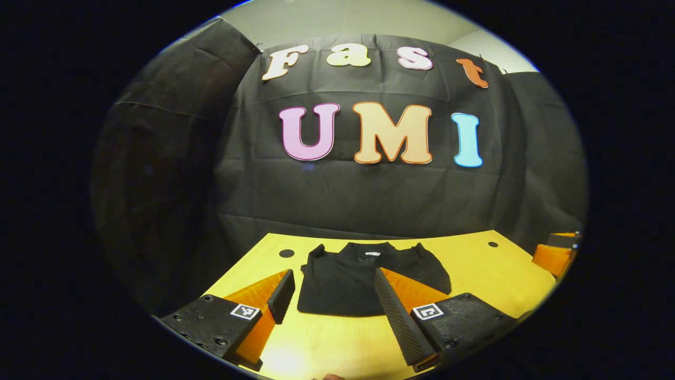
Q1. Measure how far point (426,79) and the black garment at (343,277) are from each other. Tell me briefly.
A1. Roughly 94.5 cm.

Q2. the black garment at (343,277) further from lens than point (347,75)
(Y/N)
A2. N.

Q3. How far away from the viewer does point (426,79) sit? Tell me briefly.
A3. Roughly 52.9 cm.

